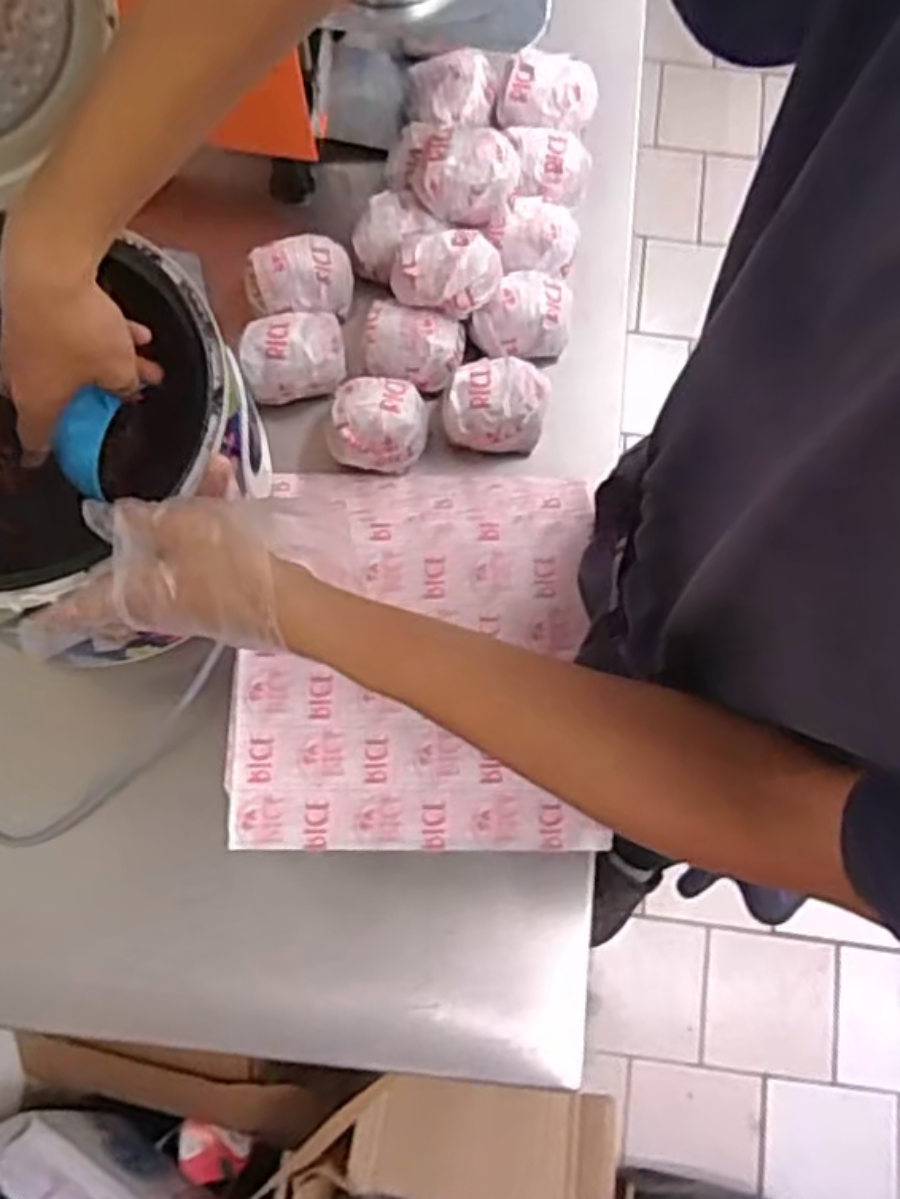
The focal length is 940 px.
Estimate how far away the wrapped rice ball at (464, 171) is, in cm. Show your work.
Edges: (408, 178), (520, 178)
Actual size ≈ 8.9 cm
Size in the image = 520 - 408 = 112 px
Depth = focal length × actual size / size in the image = 940 × 8.9 / 112 = 74.7 cm
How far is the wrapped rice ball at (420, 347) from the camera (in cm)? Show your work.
Edges: (362, 330), (460, 364)
Actual size ≈ 8.2 cm
Size in the image = √((460 - 362)² + (364 - 330)²) = 104 px
Depth = focal length × actual size / size in the image = 940 × 8.2 / 104 = 74.1 cm
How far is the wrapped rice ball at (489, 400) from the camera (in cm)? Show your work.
Edges: (441, 406), (548, 406)
Actual size ≈ 8.4 cm
Size in the image = 548 - 441 = 107 px
Depth = focal length × actual size / size in the image = 940 × 8.4 / 107 = 73.8 cm
